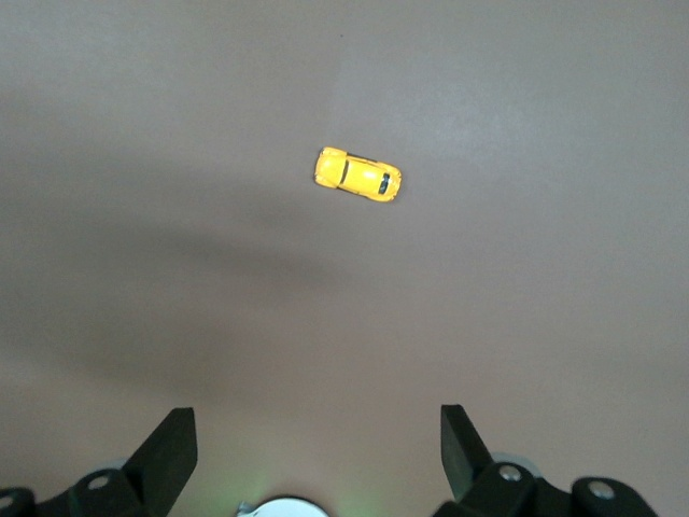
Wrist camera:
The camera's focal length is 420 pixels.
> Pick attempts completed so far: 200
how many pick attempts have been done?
200 pick attempts
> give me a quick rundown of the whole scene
A small yellow toy car sits on a plain greyish surface, with nothing else around it. Two black gripper fingers reach in from the bottom corners, and part of a white rounded object shows at the bottom edge between them. Soft shadows fall across the left side.
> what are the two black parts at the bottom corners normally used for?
They're gripper fingers, used for grasping and holding objects.
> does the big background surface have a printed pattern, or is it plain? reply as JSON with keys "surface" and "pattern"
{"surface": "greyish background", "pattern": "plain"}
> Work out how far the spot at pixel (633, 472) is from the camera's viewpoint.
0.607m
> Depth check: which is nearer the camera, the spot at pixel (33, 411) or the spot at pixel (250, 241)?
The spot at pixel (250, 241)
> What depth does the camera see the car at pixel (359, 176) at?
0.495m
